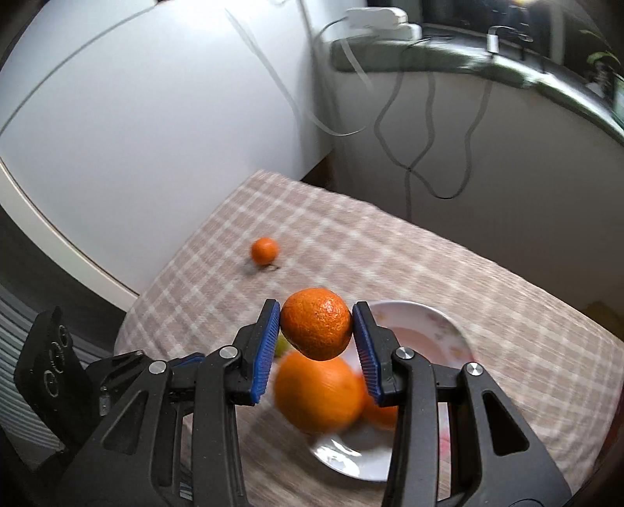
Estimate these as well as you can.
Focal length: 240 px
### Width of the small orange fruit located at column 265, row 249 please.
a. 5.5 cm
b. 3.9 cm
b. 3.9 cm

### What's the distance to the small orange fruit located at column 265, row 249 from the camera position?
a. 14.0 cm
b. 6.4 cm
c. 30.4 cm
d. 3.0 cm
c. 30.4 cm

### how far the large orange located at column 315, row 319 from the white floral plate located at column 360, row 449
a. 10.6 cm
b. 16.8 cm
b. 16.8 cm

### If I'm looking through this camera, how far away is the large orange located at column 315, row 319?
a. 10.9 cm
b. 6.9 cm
a. 10.9 cm

